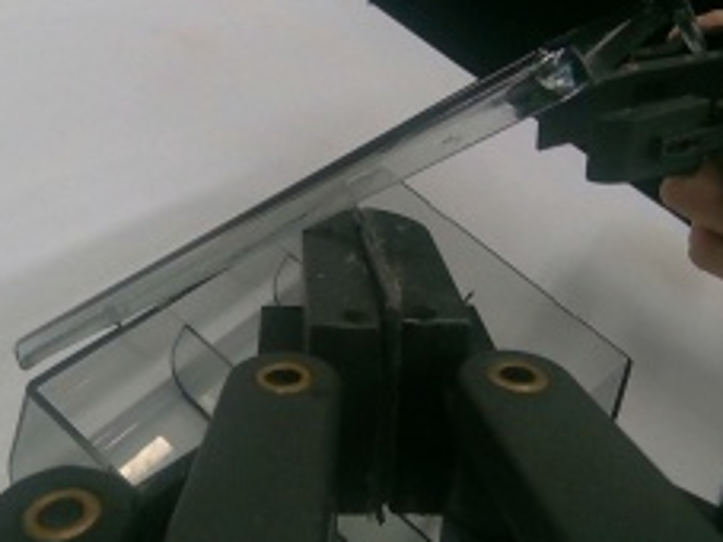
Which of the two, pixel column 641, row 291 or pixel column 42, row 167, is further from the camera?
That's pixel column 641, row 291.
Length of the straight line joining pixel column 393, row 106 and pixel column 514, row 157?
Close to 0.10 m.
Tell me if pixel column 514, row 157 is farther away than pixel column 46, row 167. Yes or no?
yes
From the camera, how far is pixel column 393, row 106?
Around 0.46 m.
Pixel column 619, row 320 vs pixel column 367, row 374: is the first one farther from the camera? Yes or no?
yes
How far is pixel column 367, row 374 to pixel column 42, row 167?
approx 0.23 m
